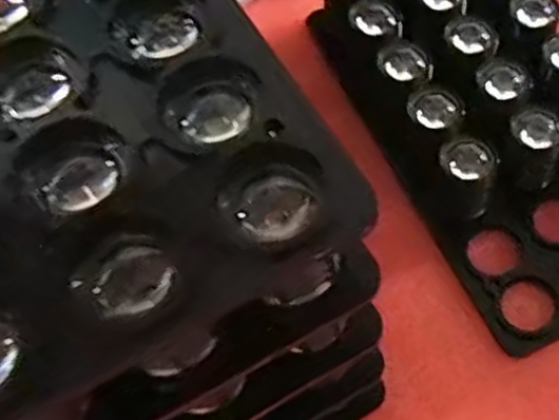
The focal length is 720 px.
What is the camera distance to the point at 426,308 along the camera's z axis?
0.912ft

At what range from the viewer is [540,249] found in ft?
0.933

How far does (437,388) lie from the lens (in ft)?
0.863

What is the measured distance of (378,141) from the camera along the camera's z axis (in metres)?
0.316

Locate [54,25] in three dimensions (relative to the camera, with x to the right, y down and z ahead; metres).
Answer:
(-0.051, -0.042, 0.184)

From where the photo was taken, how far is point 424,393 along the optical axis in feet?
0.864

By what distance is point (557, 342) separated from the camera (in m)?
0.266

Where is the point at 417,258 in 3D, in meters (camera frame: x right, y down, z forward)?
(0.056, 0.019, 0.289)

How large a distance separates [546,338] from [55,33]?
0.198 meters

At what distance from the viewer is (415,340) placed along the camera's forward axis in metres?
0.273

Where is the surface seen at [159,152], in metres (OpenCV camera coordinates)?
(-0.025, -0.012, 0.164)

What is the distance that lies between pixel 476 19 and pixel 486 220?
88mm

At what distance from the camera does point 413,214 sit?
29.9cm

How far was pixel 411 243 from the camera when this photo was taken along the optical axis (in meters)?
0.293
